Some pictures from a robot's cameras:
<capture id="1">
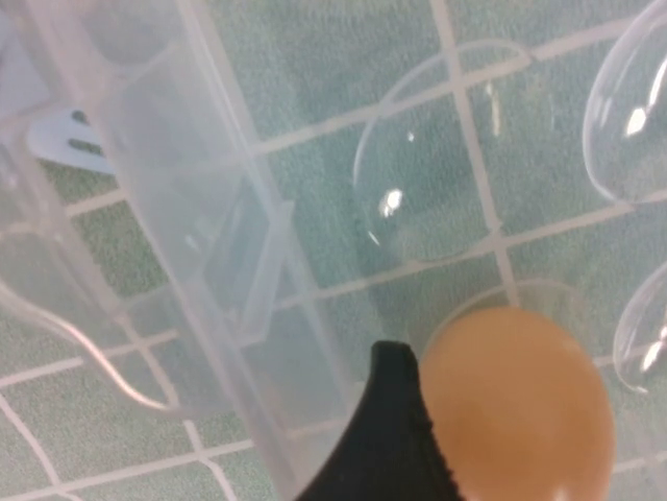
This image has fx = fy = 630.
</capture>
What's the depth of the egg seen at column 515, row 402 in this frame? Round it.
It's about 12 centimeters away.

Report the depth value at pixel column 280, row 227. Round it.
Somewhere near 15 centimeters.

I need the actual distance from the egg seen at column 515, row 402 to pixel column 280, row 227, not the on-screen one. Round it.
Roughly 6 centimeters.

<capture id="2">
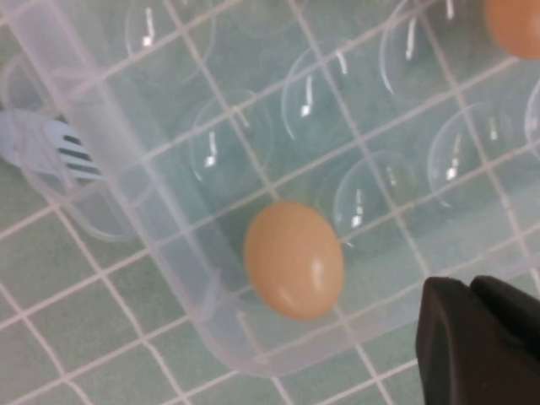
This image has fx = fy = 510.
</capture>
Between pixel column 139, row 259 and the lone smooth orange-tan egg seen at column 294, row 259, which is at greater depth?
That would be pixel column 139, row 259.

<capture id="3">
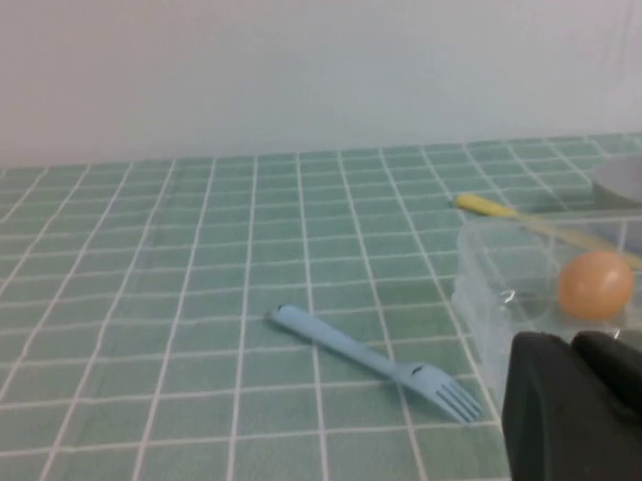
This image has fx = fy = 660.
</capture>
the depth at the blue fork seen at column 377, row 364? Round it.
That's 39 centimeters.

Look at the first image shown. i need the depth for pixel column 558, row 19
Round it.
12 centimeters from the camera.

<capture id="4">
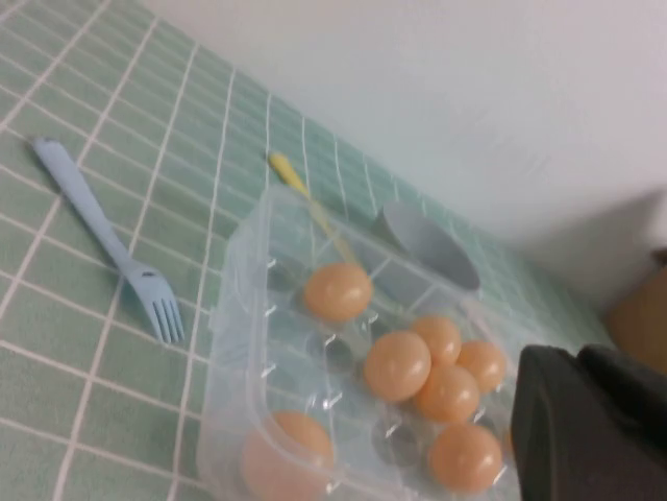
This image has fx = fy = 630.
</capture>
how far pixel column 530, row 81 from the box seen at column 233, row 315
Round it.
Best guess: 60 centimeters.

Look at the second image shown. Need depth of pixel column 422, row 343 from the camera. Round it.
That's 12 centimeters.

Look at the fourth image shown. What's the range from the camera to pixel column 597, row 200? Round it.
It's roughly 93 centimeters from the lens.

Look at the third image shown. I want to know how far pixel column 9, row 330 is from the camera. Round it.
It's roughly 45 centimeters from the lens.

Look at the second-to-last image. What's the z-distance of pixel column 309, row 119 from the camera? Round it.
It's roughly 76 centimeters from the lens.

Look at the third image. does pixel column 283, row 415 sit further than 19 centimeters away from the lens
Yes

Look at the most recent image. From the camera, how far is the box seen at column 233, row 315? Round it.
Approximately 34 centimeters.

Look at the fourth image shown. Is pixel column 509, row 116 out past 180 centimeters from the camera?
No

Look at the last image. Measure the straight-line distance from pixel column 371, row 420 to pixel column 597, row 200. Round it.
Straight line: 66 centimeters.

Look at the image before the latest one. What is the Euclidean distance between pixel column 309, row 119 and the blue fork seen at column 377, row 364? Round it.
Close to 43 centimeters.

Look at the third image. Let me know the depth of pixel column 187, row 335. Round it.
About 44 centimeters.

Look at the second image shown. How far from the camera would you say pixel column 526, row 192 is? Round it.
About 24 centimeters.

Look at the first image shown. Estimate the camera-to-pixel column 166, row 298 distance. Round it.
About 16 centimeters from the camera.

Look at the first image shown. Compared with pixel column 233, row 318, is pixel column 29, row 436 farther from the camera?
Yes

